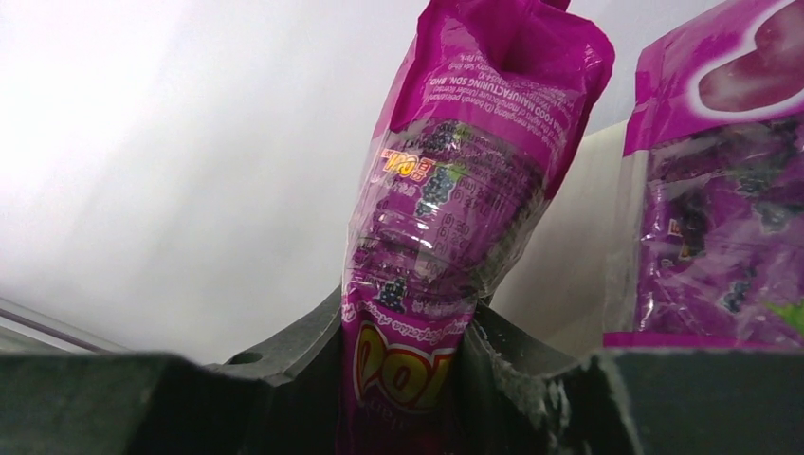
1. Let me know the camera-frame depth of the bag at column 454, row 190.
8.9 centimetres
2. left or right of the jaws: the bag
right
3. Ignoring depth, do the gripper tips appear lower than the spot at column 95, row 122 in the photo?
yes
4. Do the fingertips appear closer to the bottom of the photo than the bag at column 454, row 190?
yes
